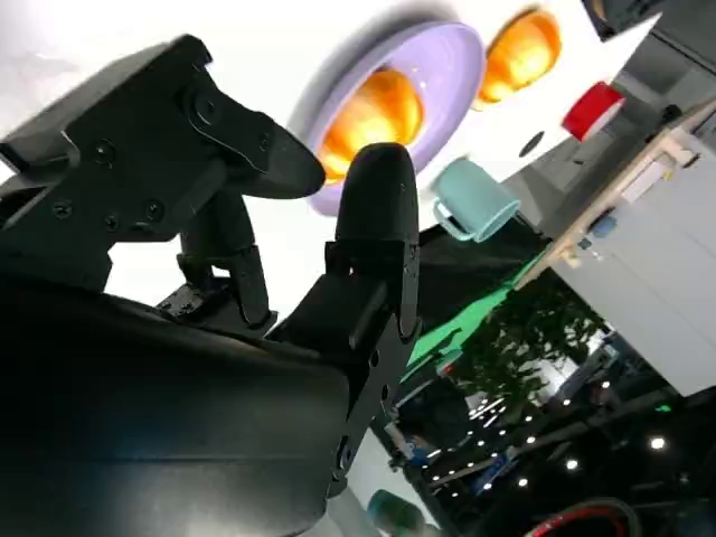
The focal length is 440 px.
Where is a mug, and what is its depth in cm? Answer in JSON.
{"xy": [478, 201], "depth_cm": 56.3}
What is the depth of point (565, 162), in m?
2.187
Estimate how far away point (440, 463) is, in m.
5.522
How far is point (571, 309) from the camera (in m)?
3.913
